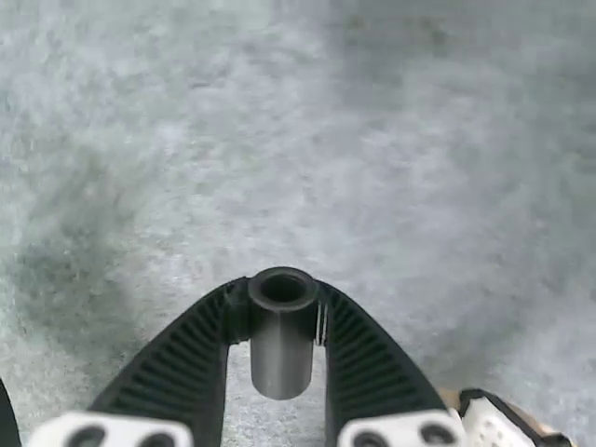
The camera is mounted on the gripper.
<question>In the actual world, the spot at [390, 178] is how far from the dark grey sleeve at pixel [280, 347]?
A) 6.1 cm
B) 13.3 cm</question>
<answer>B</answer>
<question>how far away is the dark grey sleeve at pixel [280, 347] from the camera in this shot
A) 11.7 cm
B) 17.1 cm</question>
<answer>A</answer>
<question>how far is the spot at [574, 426] from the spot at [507, 156] in real life
A) 11.6 cm
B) 18.8 cm
C) 30.5 cm</question>
<answer>B</answer>
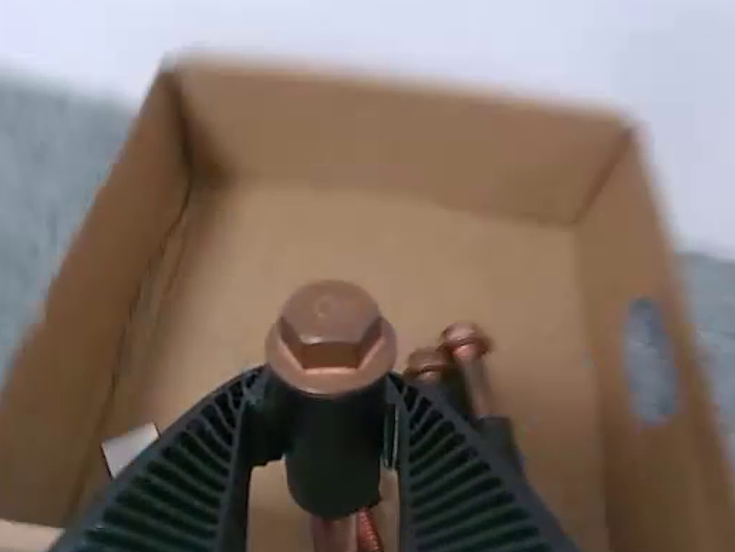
<question>In the actual world, the spot at [582, 404] is how far from the sleeved bolt at pixel [329, 340]?
A) 18.3 cm
B) 4.5 cm
C) 9.1 cm
D) 36.9 cm</question>
<answer>A</answer>
<question>how far away is the spot at [451, 386] from the camera in this shot
A) 11.8 cm
B) 24.2 cm</question>
<answer>B</answer>
<question>how far is the spot at [543, 46] from the spot at [498, 360] in real life
A) 8.0 cm
B) 12.9 cm</question>
<answer>B</answer>
